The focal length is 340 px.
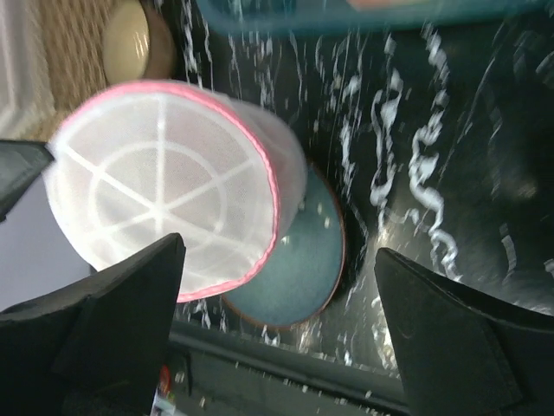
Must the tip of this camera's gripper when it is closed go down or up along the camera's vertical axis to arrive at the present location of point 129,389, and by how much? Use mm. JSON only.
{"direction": "down", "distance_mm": 32}

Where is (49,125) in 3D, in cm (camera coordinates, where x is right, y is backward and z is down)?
(-34.5, -50.1, -12.9)

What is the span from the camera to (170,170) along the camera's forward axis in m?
0.220

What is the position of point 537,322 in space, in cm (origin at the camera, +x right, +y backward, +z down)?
(5.2, -6.7, 2.2)

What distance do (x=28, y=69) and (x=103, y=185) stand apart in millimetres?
352

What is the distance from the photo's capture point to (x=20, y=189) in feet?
0.700

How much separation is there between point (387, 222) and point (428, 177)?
0.056 metres

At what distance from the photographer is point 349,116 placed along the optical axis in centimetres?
33.9

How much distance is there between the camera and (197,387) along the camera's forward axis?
1.710ft

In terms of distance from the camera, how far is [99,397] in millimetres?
82

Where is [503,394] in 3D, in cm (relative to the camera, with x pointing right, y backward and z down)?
(4.4, -6.6, 3.6)

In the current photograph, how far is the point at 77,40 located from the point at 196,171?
1.422 feet

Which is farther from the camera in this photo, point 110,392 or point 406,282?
point 406,282

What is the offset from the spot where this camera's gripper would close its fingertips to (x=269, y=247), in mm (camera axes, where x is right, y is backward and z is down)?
(-6, -107, 7)

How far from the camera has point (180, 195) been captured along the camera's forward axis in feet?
0.743

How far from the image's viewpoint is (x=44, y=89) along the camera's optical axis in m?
0.454

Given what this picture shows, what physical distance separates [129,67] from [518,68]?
18.06 inches

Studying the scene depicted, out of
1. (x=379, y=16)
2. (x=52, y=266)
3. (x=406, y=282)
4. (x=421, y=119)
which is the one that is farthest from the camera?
(x=52, y=266)

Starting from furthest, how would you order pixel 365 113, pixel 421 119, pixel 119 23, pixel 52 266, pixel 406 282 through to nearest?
pixel 52 266 > pixel 119 23 > pixel 365 113 > pixel 421 119 > pixel 406 282

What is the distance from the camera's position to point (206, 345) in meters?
0.507

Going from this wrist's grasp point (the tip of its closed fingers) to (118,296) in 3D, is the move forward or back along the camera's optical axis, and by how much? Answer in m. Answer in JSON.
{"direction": "back", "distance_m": 0.057}

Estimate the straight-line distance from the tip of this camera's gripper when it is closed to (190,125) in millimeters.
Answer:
115

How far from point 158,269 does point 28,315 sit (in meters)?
0.050

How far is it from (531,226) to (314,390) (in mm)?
282

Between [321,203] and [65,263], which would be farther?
[65,263]

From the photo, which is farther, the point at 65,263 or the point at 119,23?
the point at 65,263

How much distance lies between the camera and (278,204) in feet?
0.817
